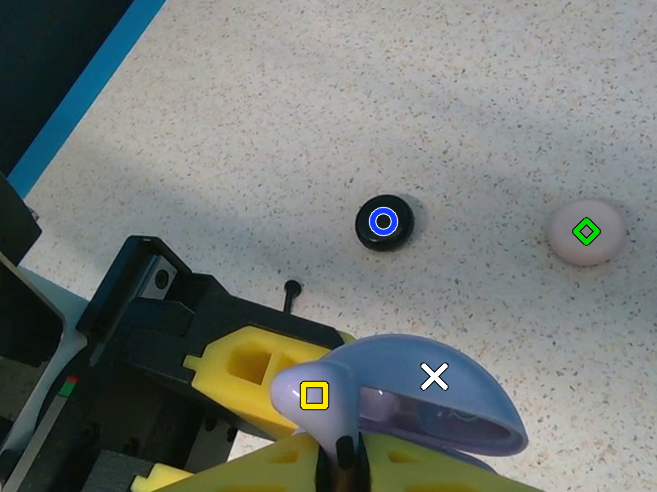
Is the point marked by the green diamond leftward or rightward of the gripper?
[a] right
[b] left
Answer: a
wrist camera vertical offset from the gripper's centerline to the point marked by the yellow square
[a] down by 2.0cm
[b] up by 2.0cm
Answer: b
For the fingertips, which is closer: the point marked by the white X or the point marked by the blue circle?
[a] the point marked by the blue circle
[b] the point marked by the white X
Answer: b
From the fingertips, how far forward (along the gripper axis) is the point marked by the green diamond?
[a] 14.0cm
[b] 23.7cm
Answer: b
